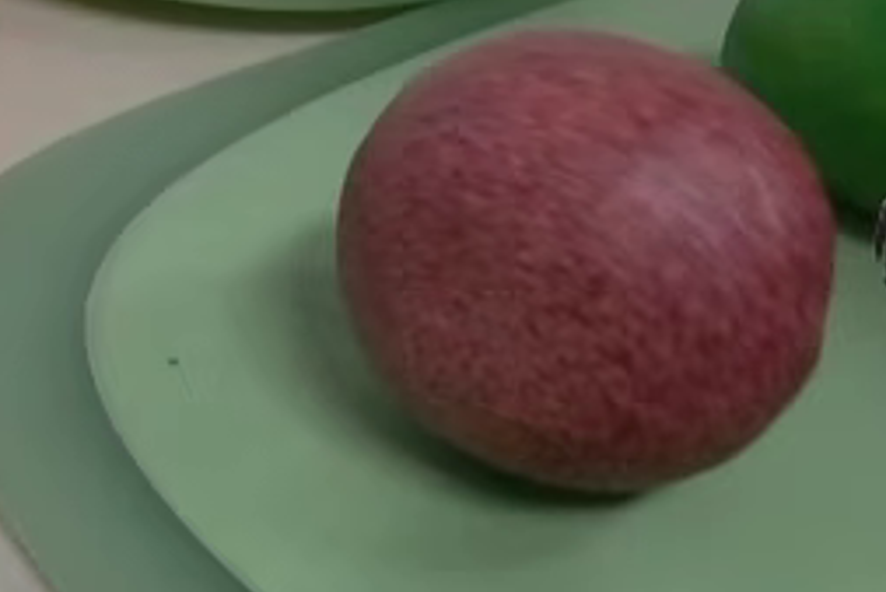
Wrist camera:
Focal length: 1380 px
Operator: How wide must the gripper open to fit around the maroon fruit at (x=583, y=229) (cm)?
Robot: 5.8 cm
